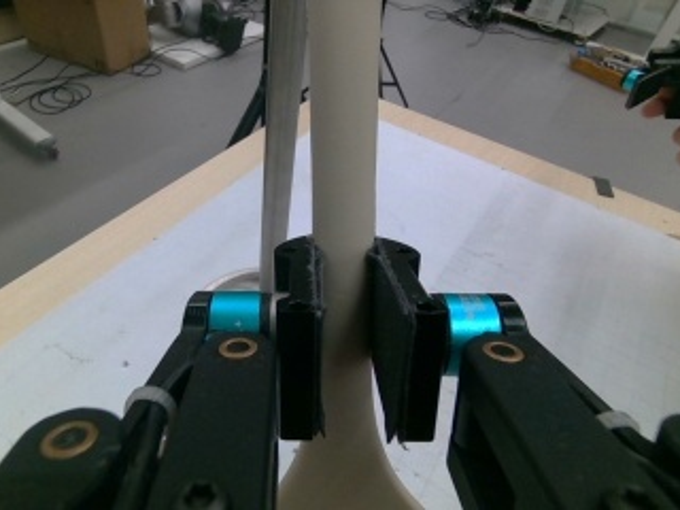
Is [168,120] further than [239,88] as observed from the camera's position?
No

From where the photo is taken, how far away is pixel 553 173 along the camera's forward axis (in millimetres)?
696

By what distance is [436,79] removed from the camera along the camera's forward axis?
2.421 meters

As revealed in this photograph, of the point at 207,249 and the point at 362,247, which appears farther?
the point at 207,249

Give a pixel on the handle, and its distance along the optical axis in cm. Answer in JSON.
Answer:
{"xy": [341, 213], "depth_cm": 9.8}

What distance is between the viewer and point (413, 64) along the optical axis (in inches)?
99.61

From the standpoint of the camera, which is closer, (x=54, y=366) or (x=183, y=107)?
(x=54, y=366)

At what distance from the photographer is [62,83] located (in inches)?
74.69

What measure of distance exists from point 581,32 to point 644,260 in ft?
10.224

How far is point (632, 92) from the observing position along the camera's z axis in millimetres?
386

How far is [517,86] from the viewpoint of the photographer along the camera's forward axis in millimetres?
2508

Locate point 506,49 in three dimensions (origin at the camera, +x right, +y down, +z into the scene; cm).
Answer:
(99.7, -123.9, 287.3)

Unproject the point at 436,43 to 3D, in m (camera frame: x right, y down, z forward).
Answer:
(0.567, -1.260, 2.801)

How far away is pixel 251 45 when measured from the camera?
2.425 m

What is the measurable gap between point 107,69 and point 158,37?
1.321 ft

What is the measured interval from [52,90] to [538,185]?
2.011 metres

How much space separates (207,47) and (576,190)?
82.29 inches

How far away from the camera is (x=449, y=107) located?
2217 mm
